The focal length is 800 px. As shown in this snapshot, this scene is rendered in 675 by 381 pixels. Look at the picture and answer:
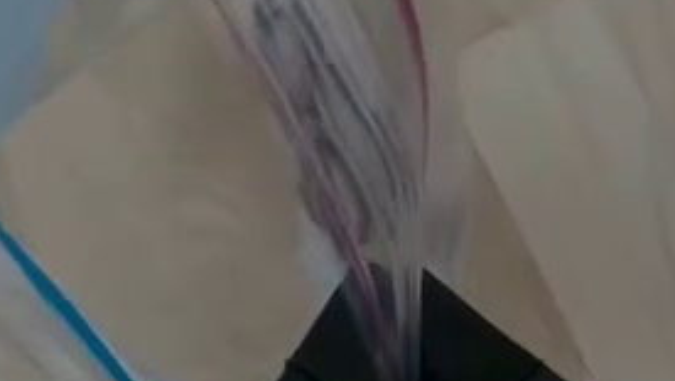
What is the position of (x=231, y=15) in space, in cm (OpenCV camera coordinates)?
(-3.0, -4.9, 22.0)

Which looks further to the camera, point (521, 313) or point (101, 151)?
point (101, 151)

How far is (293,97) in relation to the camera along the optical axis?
21.5cm

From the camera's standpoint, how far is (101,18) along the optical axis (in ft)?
0.754

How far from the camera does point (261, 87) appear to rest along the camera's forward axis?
0.715ft

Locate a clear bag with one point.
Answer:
(30, 30)

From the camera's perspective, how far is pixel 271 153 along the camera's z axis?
0.217 metres

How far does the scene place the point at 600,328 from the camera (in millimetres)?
199

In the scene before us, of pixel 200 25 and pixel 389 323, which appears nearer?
pixel 389 323

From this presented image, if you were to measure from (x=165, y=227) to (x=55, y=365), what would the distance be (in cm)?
5.4

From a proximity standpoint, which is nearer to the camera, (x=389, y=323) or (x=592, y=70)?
(x=389, y=323)

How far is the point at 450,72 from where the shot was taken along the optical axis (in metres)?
0.208

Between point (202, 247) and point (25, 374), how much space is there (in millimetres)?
69

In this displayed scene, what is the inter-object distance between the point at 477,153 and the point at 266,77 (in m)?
0.061

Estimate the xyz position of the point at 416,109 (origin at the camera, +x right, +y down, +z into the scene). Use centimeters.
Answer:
(2.1, -2.1, 20.9)

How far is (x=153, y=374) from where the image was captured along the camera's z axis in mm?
227

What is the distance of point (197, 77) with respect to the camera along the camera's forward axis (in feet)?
0.731

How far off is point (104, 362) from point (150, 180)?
5.4 centimetres
